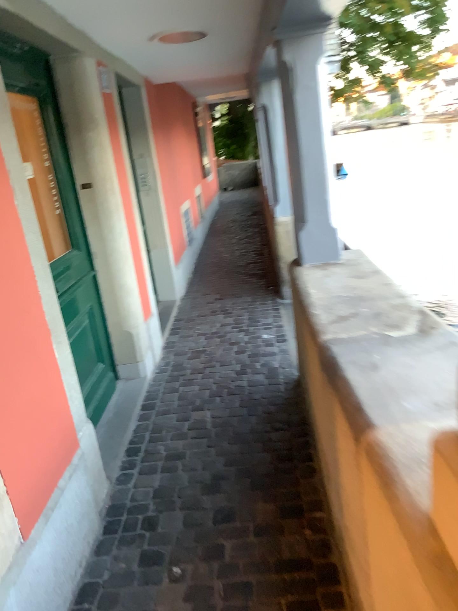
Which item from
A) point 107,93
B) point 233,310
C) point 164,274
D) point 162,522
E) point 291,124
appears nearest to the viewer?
point 162,522

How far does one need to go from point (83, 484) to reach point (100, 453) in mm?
492

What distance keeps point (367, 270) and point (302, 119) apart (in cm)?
79

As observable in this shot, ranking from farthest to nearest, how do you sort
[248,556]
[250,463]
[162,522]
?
1. [250,463]
2. [162,522]
3. [248,556]

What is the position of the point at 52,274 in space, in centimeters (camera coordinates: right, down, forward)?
(-85, -12, 247)

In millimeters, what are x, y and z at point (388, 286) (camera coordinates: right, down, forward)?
(658, -51, 2082)

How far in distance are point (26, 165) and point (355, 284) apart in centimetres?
138

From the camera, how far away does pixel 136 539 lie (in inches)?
76.1

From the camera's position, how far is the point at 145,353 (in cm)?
333

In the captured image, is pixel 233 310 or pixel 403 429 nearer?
pixel 403 429

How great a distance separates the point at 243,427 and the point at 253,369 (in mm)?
676

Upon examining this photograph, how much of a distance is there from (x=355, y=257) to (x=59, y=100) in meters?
1.81

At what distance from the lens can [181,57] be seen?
3777mm

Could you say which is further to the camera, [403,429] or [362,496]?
[362,496]

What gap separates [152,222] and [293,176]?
2.27m

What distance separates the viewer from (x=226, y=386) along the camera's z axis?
306 centimetres

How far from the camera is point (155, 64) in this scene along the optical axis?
156 inches

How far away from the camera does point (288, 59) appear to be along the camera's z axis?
2.42m

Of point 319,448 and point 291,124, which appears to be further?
point 291,124

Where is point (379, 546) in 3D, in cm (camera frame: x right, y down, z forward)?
(33, 53, 110)

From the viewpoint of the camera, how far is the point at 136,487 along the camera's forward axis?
7.38 ft

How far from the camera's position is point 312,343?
5.94 ft

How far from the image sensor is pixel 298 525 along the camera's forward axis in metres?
1.89
